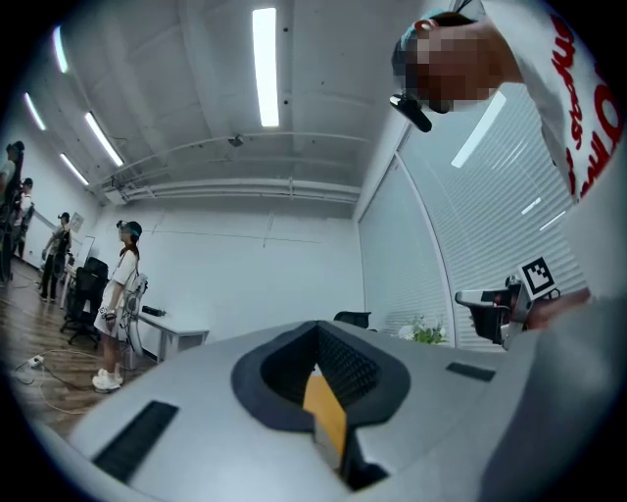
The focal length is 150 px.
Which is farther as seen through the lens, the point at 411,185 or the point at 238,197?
the point at 238,197

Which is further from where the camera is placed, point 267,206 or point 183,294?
point 267,206

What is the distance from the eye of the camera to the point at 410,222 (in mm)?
898

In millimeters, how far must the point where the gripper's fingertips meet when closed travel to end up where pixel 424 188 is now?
1015

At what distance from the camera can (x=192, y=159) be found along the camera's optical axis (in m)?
2.158

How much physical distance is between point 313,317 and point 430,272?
4.526 feet

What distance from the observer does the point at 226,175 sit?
250.7cm

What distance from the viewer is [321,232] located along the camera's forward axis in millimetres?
2202

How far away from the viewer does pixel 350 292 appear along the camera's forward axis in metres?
1.844

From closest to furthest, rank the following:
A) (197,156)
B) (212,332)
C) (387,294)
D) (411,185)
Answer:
(411,185) → (387,294) → (212,332) → (197,156)

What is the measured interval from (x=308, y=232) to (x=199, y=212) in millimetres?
1984

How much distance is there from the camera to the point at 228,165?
2.322 m

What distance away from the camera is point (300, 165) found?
2.375 metres

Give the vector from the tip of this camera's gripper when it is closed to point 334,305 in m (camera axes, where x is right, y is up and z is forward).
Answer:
(0.245, -0.643, 1.656)

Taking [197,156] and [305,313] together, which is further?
[197,156]

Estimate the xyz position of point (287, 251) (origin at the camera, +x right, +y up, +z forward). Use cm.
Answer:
(-37.1, -2.5, 202.8)

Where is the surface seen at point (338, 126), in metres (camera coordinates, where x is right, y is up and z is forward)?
(0.357, 1.813, 1.797)

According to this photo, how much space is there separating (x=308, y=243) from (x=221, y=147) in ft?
7.601

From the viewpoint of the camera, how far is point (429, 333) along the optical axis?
0.414 m

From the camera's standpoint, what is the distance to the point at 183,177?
2348 mm

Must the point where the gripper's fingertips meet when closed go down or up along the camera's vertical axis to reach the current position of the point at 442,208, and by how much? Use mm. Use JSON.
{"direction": "up", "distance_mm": 271}

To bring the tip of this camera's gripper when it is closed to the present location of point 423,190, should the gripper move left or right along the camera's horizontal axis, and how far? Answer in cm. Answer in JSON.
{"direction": "right", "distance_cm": 66.5}

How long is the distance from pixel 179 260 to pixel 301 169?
2.507m

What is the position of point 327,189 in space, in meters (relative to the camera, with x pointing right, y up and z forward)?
(0.187, 0.836, 1.966)

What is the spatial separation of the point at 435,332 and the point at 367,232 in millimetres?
1352

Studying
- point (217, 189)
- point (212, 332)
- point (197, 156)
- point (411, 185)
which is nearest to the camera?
point (411, 185)

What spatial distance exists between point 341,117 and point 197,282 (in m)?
3.068
